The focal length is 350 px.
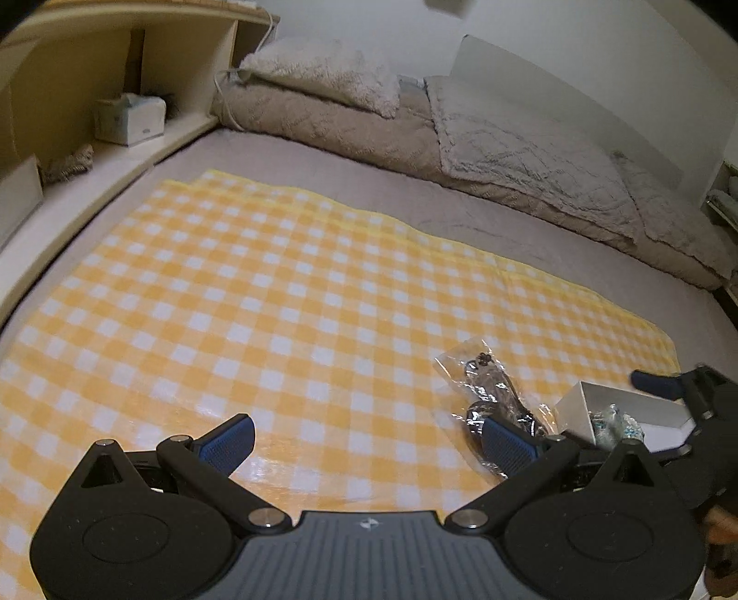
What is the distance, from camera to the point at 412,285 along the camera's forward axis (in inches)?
16.90

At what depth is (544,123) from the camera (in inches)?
31.28

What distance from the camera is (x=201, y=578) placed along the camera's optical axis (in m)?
0.041

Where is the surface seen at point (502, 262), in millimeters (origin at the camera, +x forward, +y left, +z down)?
(536, -222, -125)

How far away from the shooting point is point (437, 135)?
708 millimetres

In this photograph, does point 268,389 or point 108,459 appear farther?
point 268,389

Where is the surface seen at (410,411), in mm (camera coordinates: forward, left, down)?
(303, -37, 66)

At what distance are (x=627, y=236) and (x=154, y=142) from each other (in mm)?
1223

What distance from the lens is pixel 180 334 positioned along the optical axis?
267 millimetres

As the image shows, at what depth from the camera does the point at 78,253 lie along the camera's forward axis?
277 millimetres

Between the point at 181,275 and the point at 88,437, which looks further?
the point at 181,275

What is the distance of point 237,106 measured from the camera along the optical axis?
596 millimetres

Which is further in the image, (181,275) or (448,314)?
(448,314)

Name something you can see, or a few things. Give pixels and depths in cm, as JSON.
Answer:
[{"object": "bags", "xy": [489, 393], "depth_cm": 33.5}, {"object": "grey bed", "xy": [369, 185], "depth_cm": 61.0}, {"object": "tissue box", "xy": [129, 118], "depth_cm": 40.0}, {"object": "fluffy pillow", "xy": [323, 74], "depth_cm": 59.0}, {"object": "wooden headboard shelf", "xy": [139, 148], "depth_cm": 43.6}]

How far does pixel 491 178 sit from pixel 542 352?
1.652 feet

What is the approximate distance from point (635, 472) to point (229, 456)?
0.434ft

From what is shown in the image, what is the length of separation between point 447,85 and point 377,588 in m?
1.062

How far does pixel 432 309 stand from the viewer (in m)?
0.410
